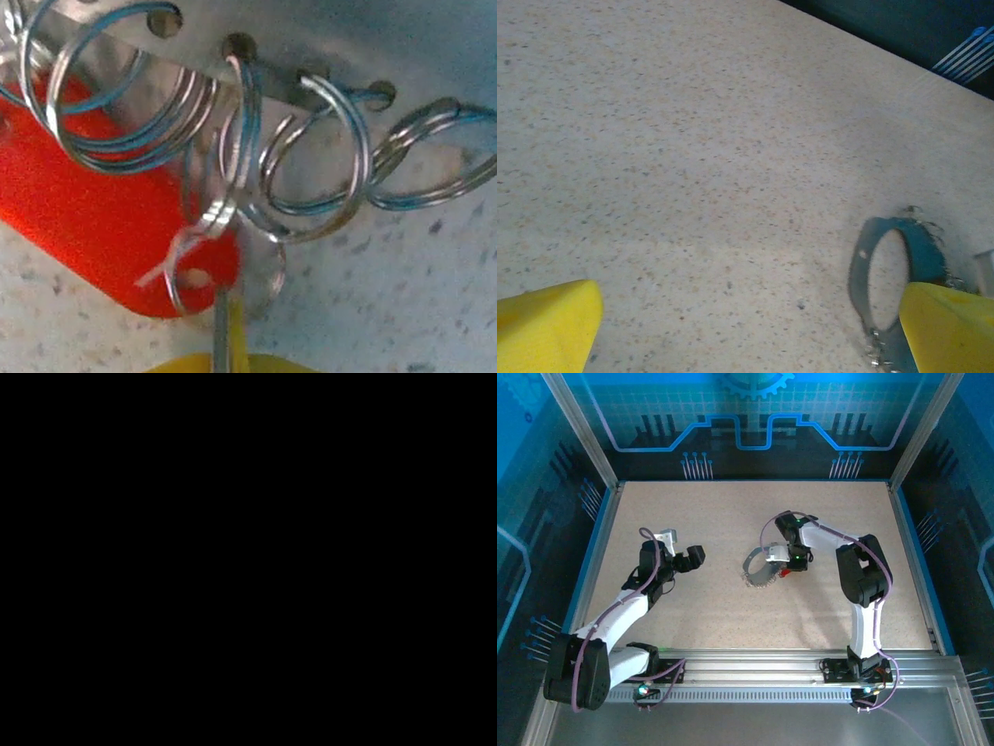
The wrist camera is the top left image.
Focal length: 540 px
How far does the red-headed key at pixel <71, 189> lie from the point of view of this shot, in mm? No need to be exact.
74
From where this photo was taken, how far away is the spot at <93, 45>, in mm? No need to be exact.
70
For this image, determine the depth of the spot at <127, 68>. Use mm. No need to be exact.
72
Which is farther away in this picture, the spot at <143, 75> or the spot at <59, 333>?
spot at <59, 333>
